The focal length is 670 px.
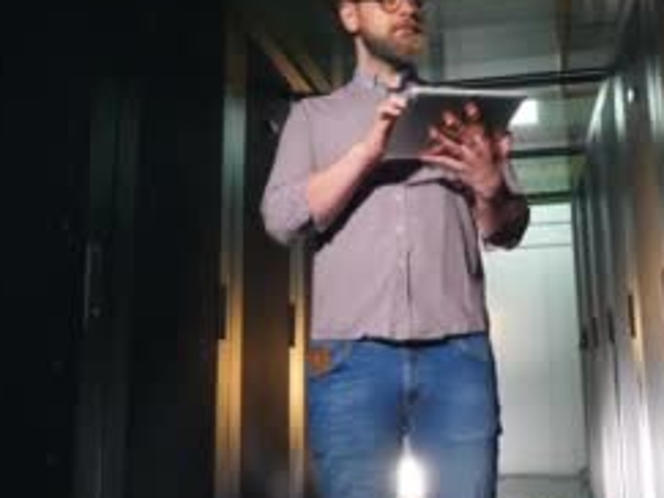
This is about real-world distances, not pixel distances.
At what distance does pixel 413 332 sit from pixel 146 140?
0.83 meters

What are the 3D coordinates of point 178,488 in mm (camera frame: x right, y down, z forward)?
(-378, 610, 1744)

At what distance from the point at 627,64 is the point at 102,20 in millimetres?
1645

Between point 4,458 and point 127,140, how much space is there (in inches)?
28.4

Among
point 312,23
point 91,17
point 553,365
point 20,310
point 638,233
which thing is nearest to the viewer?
point 20,310

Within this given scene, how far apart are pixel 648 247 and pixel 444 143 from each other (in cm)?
105

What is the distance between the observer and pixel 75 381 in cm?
136

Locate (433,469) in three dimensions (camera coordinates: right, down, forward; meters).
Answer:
(0.20, 0.43, 1.29)

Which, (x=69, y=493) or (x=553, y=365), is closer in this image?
(x=69, y=493)

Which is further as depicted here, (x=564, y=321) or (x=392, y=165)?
(x=564, y=321)

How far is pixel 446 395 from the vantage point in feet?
4.20

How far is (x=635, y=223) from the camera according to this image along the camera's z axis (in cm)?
223

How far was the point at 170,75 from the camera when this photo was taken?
183cm

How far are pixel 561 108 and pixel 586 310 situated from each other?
190 centimetres

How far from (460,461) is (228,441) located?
1002mm

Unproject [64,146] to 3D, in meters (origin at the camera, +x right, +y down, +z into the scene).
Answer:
(-0.52, -0.20, 1.39)

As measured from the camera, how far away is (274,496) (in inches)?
95.5

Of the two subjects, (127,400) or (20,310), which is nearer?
(20,310)

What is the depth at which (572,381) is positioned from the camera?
20.8 ft

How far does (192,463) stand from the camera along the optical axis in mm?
1836

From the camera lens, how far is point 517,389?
6462mm

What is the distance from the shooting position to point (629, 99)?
2187 mm

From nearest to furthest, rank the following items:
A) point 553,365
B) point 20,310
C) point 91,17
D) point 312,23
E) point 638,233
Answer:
point 20,310
point 91,17
point 638,233
point 312,23
point 553,365
